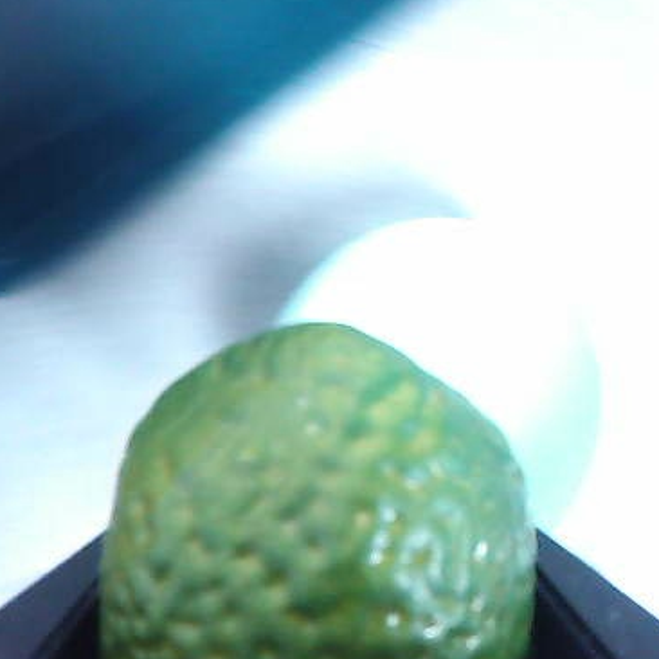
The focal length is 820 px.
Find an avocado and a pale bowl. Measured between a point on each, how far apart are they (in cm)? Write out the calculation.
Avocado: at (317, 555), depth ≈ 7.4 cm
Pale bowl: at (488, 335), depth ≈ 32.7 cm
Offset in the image plane ≈ 7.0 cm
Depth offset = 32.7 - 7.4 = 25.3 cm
Distance = √(offset in the image plane² + depth offset²) = √(7.0² + 25.3²) = 26.3 cm
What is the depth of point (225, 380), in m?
0.086
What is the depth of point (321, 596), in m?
0.073
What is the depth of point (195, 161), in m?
0.300
